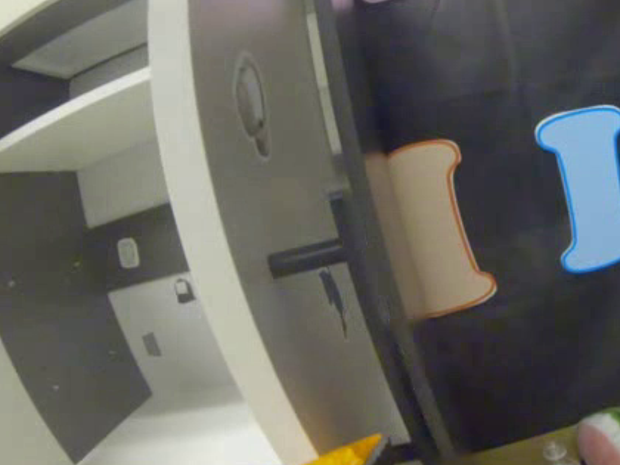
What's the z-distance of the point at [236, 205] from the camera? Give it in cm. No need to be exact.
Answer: 15 centimeters from the camera.
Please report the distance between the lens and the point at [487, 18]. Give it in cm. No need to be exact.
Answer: It's about 58 centimeters away.
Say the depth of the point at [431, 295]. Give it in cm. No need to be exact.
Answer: That's 66 centimeters.
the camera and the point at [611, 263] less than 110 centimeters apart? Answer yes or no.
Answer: Yes.
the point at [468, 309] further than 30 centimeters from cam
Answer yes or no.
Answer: Yes.
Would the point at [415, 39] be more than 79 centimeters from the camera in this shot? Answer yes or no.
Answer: No.
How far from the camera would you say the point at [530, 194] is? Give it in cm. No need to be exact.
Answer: Close to 60 centimeters.
